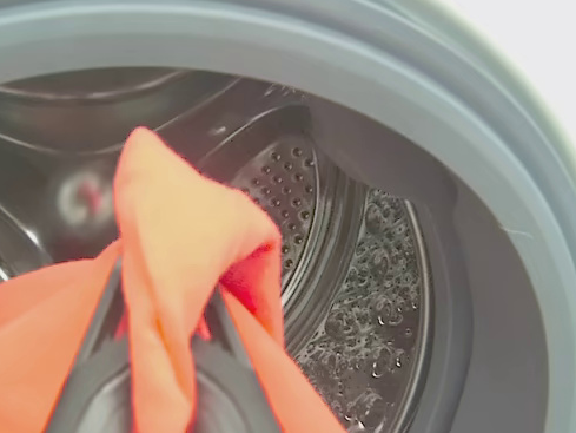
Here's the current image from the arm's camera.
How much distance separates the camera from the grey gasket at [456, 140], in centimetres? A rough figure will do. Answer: 14 cm.
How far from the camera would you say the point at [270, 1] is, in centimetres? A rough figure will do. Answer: 11 cm.
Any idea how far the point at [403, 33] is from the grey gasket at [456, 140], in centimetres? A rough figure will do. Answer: 3 cm.
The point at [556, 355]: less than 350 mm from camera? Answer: Yes.
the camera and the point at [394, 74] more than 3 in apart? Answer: Yes.
